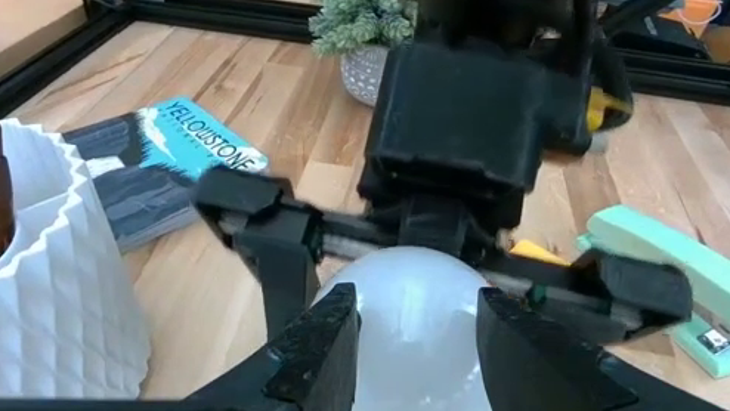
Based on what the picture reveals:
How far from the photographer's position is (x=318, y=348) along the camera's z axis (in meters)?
0.07

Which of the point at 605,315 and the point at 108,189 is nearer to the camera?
the point at 605,315

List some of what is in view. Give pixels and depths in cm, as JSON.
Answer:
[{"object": "white ribbed cup", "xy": [56, 296], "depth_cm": 16.2}, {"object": "lightbulb", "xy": [415, 331], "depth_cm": 11.4}]

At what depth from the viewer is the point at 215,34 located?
0.57 metres

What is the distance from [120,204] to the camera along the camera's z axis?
0.33 metres

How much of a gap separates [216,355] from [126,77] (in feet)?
1.12

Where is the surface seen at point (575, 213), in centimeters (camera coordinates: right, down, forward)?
(16.4, 0.7, 37.4)

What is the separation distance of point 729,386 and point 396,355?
0.26 metres

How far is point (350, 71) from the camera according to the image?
44.3 cm

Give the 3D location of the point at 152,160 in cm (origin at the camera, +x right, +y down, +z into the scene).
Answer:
(-16.3, -3.4, 36.7)

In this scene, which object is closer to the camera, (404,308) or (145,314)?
(404,308)

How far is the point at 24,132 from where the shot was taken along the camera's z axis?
0.20 metres

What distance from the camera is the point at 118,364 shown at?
210 millimetres

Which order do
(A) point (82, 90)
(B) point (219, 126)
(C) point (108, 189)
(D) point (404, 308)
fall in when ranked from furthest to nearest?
(A) point (82, 90) → (B) point (219, 126) → (C) point (108, 189) → (D) point (404, 308)

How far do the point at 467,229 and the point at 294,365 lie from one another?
0.360 feet

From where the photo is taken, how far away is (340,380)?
0.266 feet

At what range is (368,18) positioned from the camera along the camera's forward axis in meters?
0.39

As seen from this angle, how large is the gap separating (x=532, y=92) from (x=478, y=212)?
49mm
